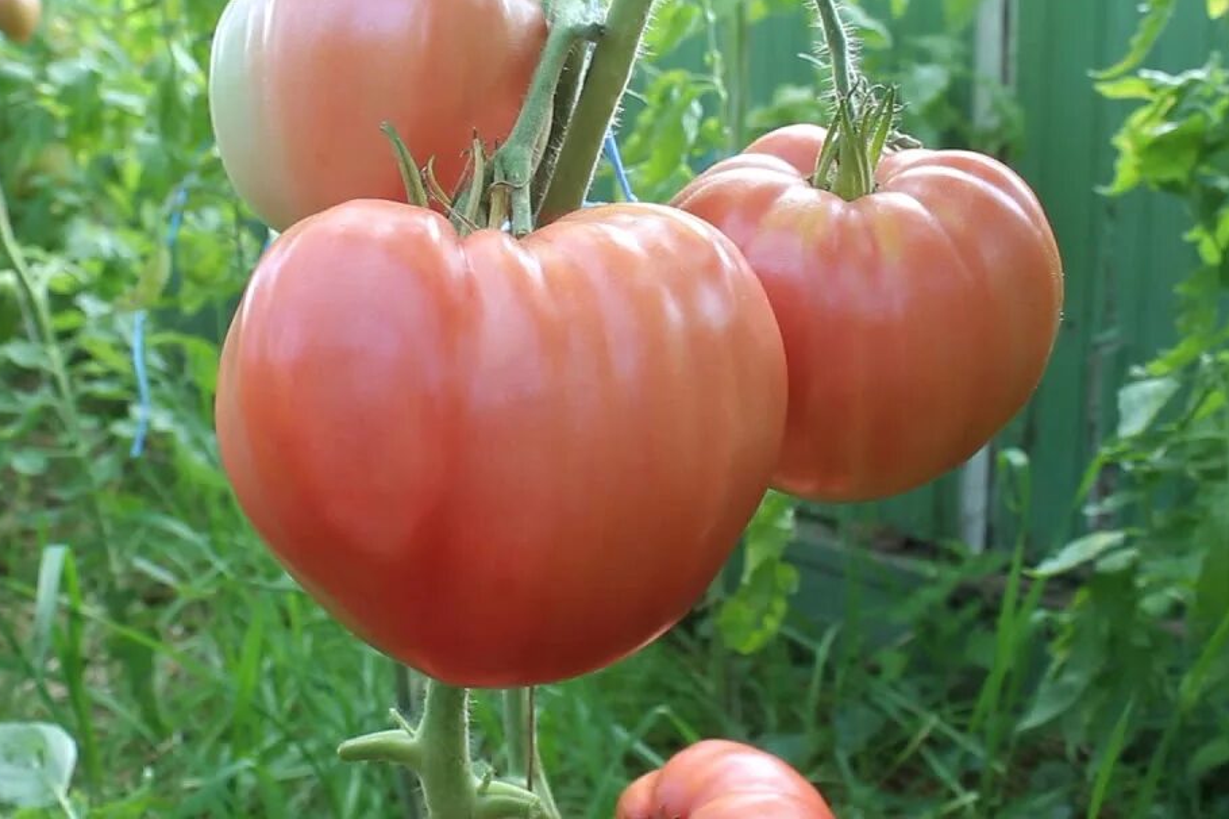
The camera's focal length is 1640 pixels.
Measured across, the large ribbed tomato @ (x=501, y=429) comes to 0.10 m.
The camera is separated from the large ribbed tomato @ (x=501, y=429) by 0.28 m.
